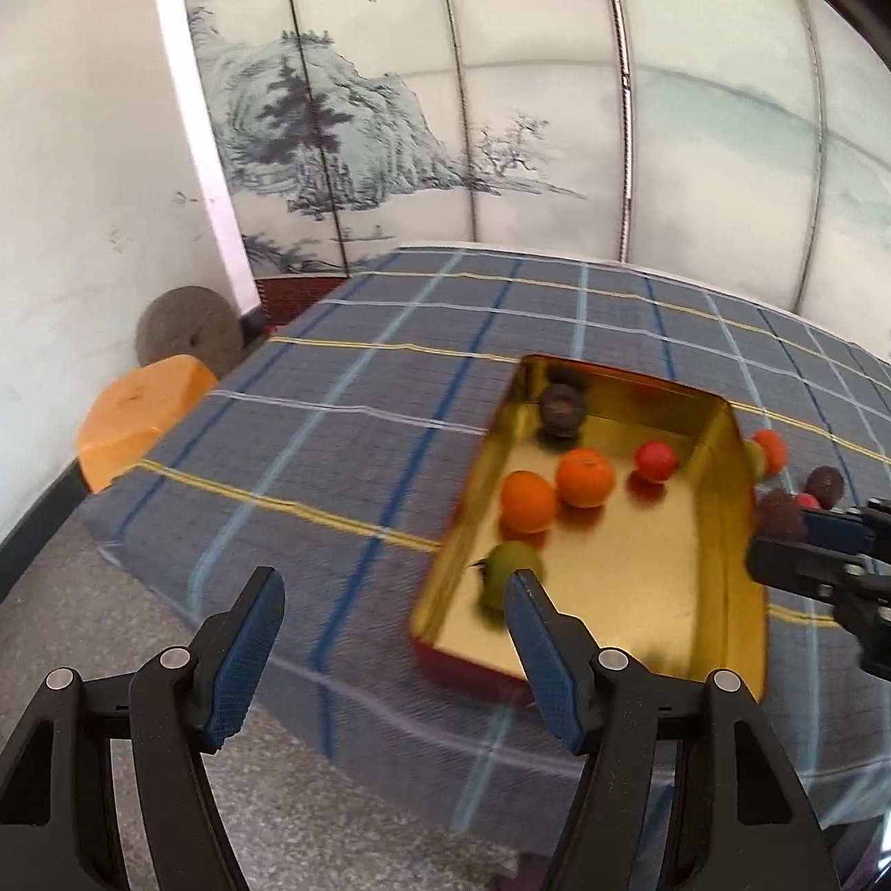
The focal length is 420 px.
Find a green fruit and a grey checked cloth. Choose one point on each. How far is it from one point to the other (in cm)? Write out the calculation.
Green fruit: at (506, 558), depth: about 20.4 cm
Grey checked cloth: at (357, 419), depth: about 35.1 cm
Offset across the image: about 12.1 cm
Depth offset = 35.1 - 20.4 = 14.7 cm
Distance = sqrt(offset across the image^2 + depth offset^2) = sqrt(12.1^2 + 14.7^2) = 19.0 cm
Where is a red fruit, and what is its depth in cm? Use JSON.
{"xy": [654, 462], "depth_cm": 24.7}
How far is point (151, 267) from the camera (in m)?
1.29
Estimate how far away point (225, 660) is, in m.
0.07
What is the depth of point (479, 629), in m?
0.21
